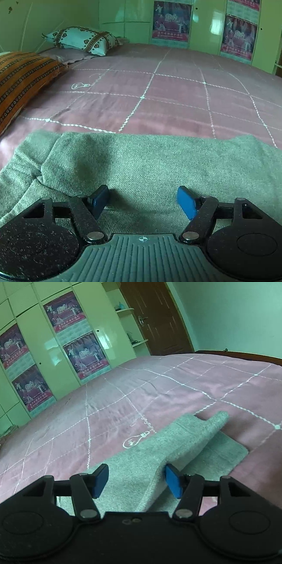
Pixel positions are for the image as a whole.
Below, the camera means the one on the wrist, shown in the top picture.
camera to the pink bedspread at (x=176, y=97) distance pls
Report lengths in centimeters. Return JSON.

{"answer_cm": 34.4}

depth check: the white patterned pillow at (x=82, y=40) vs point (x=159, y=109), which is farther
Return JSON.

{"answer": "white patterned pillow at (x=82, y=40)"}

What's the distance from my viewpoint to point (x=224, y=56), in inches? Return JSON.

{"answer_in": 55.6}

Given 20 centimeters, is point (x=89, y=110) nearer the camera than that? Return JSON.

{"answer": false}

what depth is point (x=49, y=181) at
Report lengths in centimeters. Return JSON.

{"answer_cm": 12.5}

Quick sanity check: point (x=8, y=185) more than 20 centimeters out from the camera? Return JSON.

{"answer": false}

